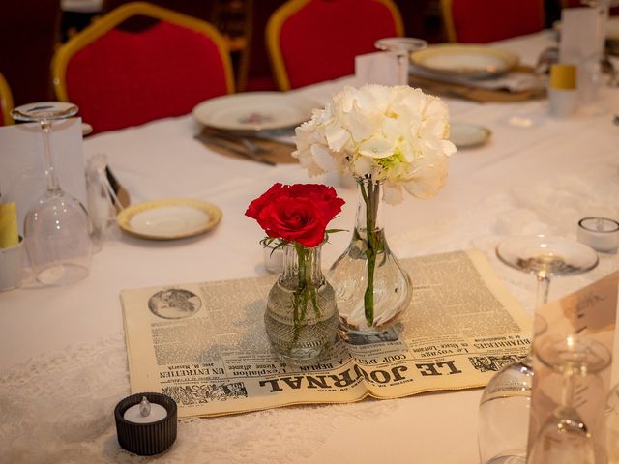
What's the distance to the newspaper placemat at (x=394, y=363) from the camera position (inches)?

~61.1 in

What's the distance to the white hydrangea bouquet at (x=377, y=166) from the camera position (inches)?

~57.3 in

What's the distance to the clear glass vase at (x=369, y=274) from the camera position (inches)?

~60.3 in

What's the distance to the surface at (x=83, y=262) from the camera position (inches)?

~70.1 in

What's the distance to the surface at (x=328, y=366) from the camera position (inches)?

~60.6 in

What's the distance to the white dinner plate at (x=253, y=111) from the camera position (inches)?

~95.0 in

